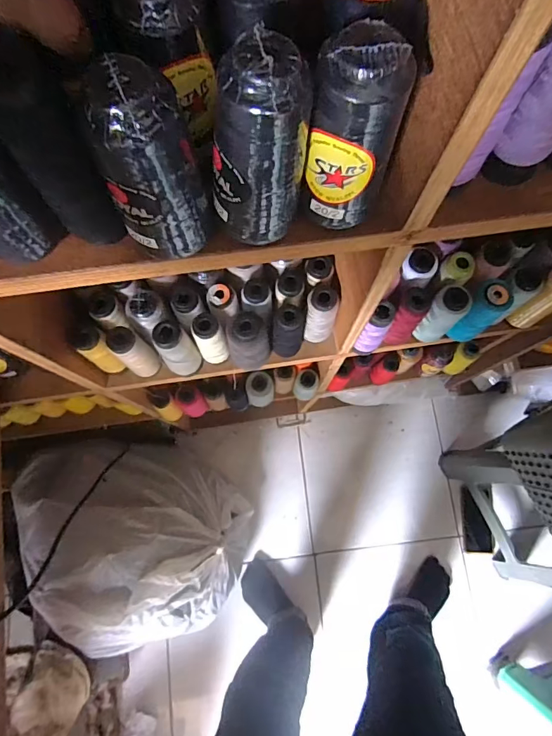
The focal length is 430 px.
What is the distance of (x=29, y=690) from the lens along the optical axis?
37.56 inches

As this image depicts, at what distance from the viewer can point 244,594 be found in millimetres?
1116

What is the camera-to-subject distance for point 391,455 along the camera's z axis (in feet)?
3.964

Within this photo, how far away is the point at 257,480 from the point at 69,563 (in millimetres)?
494

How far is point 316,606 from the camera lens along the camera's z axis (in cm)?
112.8

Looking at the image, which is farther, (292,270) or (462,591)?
(462,591)

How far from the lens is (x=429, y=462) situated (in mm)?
1201

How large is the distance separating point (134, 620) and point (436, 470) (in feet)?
2.748

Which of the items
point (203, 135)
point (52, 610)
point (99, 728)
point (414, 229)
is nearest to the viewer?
point (203, 135)

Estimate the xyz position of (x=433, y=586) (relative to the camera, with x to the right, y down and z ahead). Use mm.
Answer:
(427, 589, 1161)

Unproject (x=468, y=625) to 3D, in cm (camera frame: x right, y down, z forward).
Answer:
(51.5, 68.7, 114.6)

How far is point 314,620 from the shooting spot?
3.666 feet

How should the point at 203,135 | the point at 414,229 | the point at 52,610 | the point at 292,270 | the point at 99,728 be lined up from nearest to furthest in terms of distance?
the point at 203,135 < the point at 414,229 < the point at 292,270 < the point at 52,610 < the point at 99,728

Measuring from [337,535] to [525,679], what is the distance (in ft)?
1.694

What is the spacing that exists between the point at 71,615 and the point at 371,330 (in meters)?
0.874

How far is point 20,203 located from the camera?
0.243m

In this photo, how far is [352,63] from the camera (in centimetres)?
18.6

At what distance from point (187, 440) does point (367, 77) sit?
1108 mm

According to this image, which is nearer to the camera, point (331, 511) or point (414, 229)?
point (414, 229)

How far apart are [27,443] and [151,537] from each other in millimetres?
387

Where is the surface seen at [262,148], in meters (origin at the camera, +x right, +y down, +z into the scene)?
(-0.007, -0.112, 0.217)

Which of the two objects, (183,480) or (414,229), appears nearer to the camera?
(414,229)

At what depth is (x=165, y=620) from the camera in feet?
3.072
